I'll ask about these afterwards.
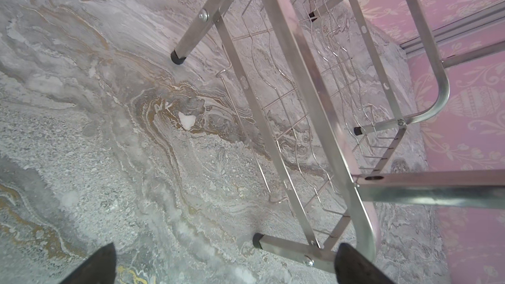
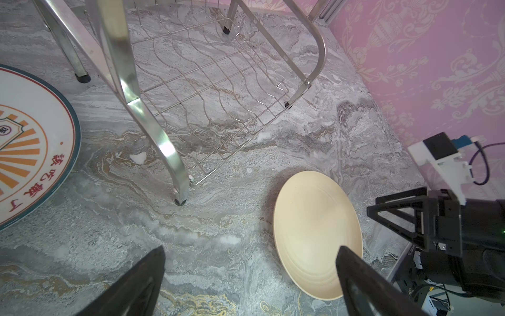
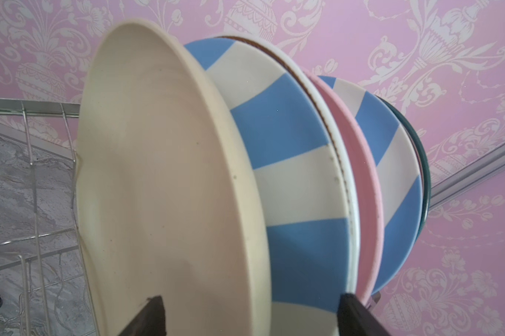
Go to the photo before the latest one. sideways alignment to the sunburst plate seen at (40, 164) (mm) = left by 251
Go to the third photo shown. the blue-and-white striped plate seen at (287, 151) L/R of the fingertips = right
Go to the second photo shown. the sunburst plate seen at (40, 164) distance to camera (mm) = 211
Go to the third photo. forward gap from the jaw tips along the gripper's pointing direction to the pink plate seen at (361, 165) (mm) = 53
